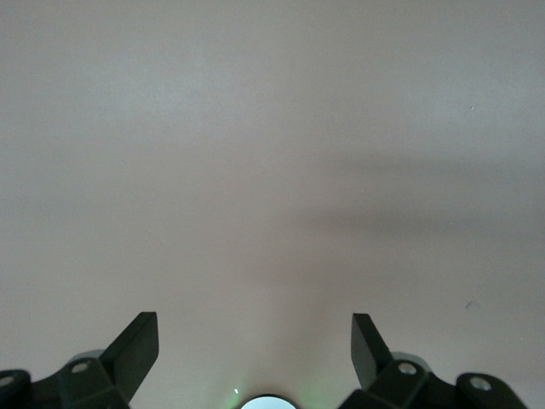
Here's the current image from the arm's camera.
depth from camera for point column 469, row 216
Reply in plain English.
The depth is 61.1 cm.
From the camera, how far is point column 61, row 317? Reply in plain English.
69.3 cm.
Is point column 190, row 60 or point column 32, row 316 the nearer one? Reply in plain English.
Looks like point column 190, row 60.
I need to know if point column 141, row 198 is closer than 90 cm to the camera. Yes or no?
Yes
